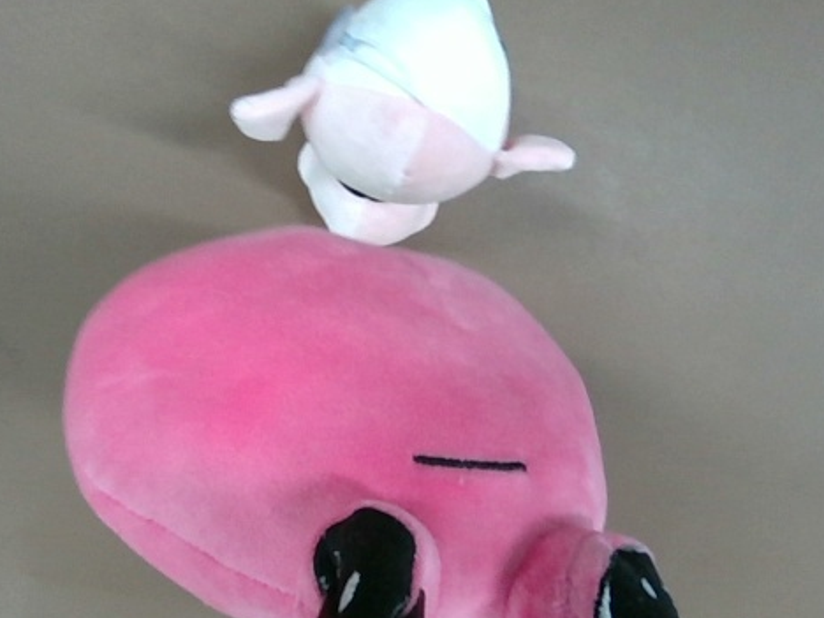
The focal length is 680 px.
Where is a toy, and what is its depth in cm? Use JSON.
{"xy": [400, 101], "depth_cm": 29.8}
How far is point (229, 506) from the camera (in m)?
0.171
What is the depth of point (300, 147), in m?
0.455
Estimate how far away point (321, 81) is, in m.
0.301
